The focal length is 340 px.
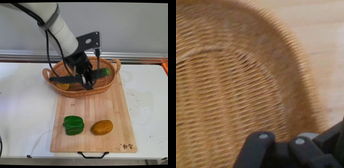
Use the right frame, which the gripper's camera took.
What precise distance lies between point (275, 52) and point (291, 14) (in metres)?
0.064

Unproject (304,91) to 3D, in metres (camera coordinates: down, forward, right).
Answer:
(0.007, 0.295, 0.039)

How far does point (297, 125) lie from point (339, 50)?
0.305 feet

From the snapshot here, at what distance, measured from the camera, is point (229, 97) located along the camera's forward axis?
0.385 meters

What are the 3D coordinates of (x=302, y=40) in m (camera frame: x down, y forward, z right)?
(-0.049, 0.373, 0.047)

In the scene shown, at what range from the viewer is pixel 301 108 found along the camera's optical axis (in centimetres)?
32.7

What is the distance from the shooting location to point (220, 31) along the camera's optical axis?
387mm

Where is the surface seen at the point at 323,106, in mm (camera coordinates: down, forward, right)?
(20, 291, 54)

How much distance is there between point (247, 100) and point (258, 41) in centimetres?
6.7

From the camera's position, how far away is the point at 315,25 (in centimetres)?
37.0

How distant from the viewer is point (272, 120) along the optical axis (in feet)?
1.200

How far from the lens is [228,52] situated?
0.390m

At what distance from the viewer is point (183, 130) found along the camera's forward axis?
1.292ft

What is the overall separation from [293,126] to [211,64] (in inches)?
4.77

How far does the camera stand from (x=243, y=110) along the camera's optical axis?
0.378 m

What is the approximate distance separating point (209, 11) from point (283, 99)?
0.397 feet

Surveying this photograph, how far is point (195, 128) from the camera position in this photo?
0.390 metres

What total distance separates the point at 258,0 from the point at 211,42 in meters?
0.072
